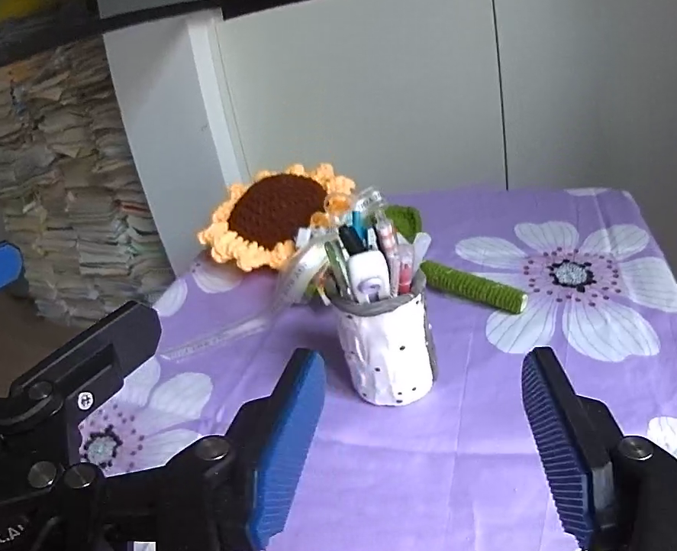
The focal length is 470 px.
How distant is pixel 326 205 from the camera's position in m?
0.576

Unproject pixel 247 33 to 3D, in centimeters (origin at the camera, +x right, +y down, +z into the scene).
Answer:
(-18.7, -44.3, 79.1)

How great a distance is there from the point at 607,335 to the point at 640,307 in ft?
0.178

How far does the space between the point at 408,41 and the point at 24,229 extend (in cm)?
143.0

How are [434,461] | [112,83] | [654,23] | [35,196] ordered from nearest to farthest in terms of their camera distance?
[434,461], [654,23], [112,83], [35,196]

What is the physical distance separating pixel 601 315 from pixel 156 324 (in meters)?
0.373

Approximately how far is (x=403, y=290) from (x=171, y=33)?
74.5 cm

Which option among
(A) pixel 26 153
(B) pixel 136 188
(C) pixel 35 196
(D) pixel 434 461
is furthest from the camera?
(C) pixel 35 196

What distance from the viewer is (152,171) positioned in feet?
3.133

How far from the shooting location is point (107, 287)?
1368 millimetres

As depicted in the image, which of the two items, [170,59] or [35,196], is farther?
[35,196]

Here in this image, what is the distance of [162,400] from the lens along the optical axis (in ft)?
1.336

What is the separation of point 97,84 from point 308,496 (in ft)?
3.501

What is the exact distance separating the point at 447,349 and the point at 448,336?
0.016m

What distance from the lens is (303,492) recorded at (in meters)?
0.303

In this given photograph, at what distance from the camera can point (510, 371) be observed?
0.351 meters

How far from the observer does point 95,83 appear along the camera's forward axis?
97.3 cm

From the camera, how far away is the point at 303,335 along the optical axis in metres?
0.450

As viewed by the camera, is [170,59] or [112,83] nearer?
[170,59]

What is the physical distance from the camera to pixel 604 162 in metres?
0.733

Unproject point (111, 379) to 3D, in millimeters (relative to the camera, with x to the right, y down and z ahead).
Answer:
(-64, 29, 118)

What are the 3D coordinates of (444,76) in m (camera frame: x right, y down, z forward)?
(0.174, -0.338, 0.738)

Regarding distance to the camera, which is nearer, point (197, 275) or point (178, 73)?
point (197, 275)
